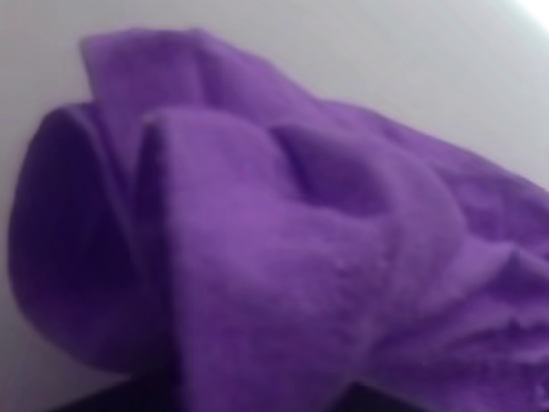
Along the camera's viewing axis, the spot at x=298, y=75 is eleven inches out.
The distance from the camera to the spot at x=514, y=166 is sixteen inches.
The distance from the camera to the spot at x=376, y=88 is twelve inches.
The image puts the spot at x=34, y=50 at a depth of eight inches.
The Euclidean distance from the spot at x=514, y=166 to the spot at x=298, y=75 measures nine inches.
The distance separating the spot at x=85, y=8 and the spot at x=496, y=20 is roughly fifteen inches.
